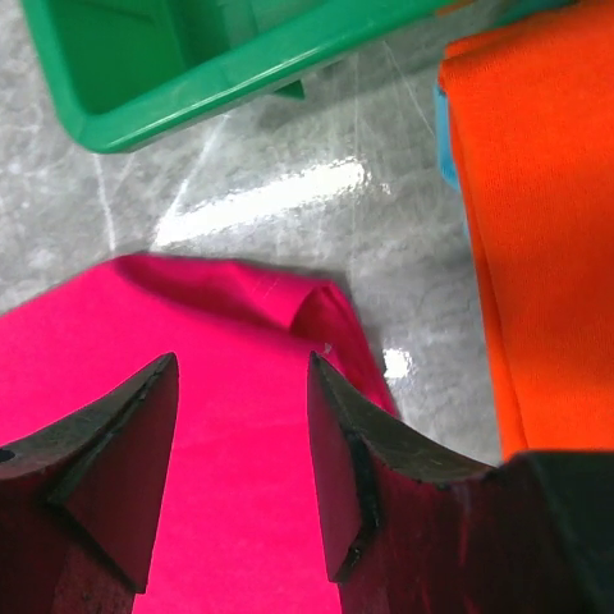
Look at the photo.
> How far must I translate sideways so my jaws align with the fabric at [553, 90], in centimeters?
7.3 centimeters right
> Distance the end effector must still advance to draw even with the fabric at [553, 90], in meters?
about 0.031 meters
